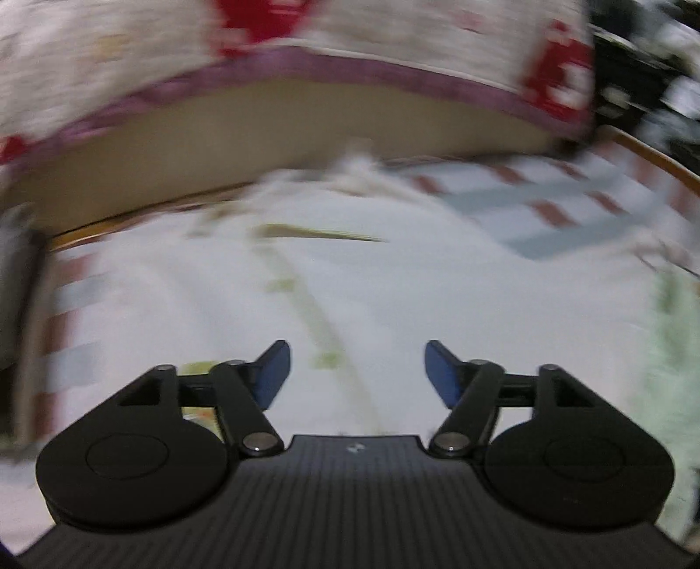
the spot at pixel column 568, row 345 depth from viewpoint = 0.32 m
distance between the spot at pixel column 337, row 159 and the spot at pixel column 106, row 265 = 0.44 m
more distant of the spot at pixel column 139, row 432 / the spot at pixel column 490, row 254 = the spot at pixel column 490, row 254
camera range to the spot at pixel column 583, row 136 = 0.62 m
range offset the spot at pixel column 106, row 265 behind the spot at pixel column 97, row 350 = 0.09 m
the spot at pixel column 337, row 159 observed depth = 0.57 m
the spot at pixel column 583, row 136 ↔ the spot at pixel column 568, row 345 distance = 0.63 m
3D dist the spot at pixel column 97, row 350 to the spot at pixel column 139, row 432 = 0.36 m
